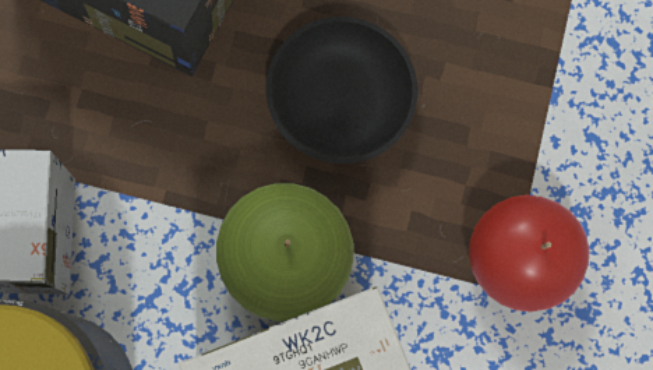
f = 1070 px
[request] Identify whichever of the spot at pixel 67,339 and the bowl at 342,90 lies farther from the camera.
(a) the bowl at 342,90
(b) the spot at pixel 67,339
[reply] (a)
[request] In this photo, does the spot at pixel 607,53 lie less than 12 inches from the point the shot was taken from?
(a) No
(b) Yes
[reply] (a)
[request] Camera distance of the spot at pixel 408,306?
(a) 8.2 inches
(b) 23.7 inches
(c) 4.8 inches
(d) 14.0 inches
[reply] (b)
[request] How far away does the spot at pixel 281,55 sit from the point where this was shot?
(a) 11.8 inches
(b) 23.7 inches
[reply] (b)
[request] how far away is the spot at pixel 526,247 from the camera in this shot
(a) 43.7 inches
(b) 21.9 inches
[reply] (b)
